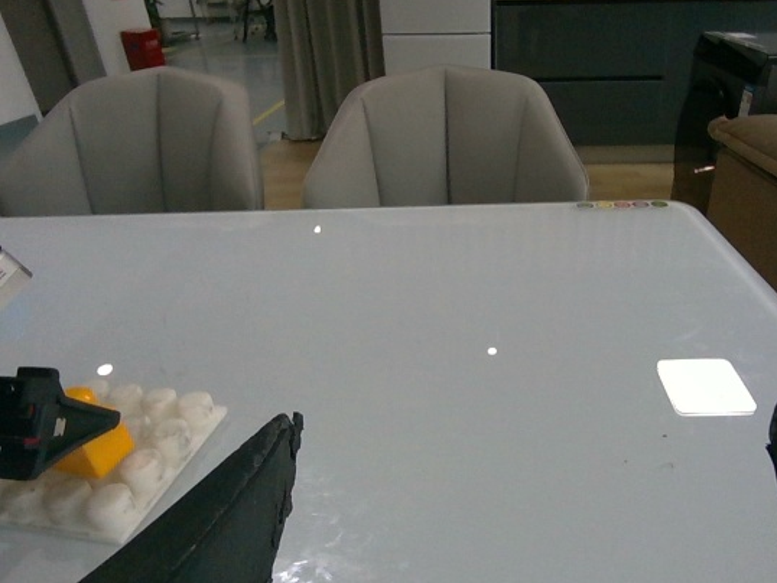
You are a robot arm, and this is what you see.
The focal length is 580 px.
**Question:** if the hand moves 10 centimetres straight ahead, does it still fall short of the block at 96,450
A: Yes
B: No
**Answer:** A

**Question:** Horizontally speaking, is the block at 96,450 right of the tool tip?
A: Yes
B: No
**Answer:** B

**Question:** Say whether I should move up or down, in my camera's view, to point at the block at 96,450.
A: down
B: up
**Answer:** A

